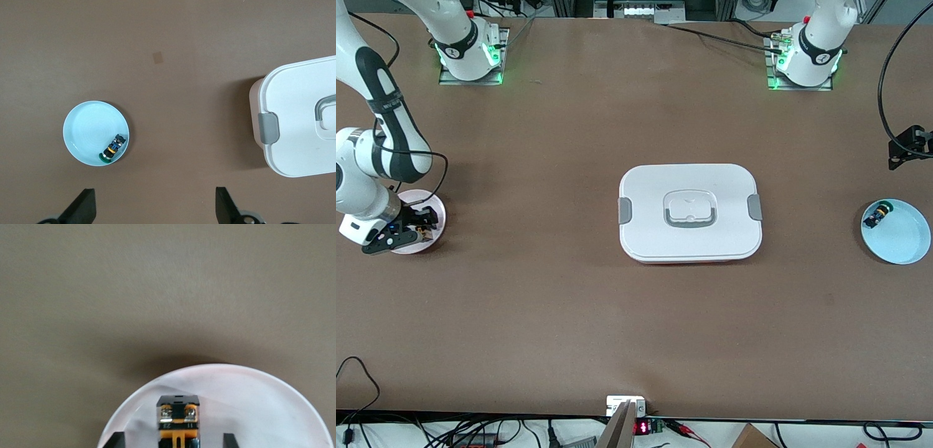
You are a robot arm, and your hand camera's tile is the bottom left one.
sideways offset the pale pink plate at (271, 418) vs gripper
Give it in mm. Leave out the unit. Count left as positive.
-77
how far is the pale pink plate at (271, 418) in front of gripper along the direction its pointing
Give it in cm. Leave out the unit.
2.0
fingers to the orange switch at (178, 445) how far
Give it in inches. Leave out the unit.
0.4
